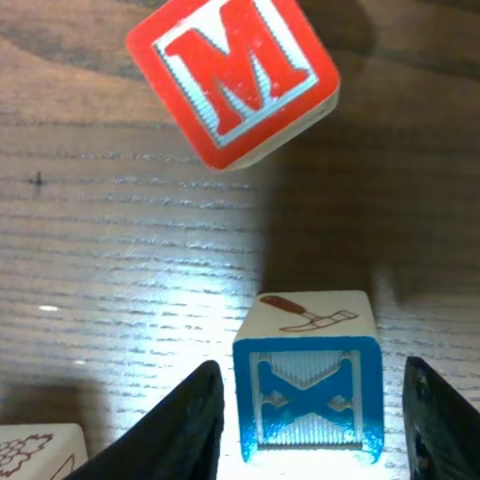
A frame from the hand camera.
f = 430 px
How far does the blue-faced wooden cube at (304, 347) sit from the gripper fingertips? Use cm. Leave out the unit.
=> 1.7
